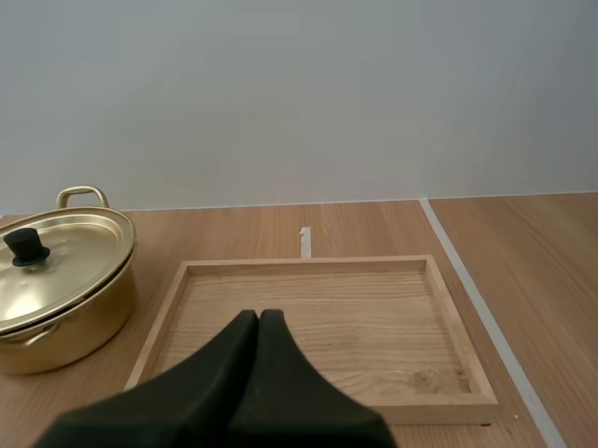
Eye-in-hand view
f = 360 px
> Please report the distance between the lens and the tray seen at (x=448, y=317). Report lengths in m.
approximately 0.309 m
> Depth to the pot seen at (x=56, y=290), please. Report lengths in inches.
approximately 11.0 in
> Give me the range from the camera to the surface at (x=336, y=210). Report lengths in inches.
approximately 19.5 in
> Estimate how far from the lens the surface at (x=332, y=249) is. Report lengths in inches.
approximately 16.7 in
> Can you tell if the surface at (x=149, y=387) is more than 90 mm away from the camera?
nope
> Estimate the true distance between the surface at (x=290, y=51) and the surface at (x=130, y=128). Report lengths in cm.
approximately 21.9 cm
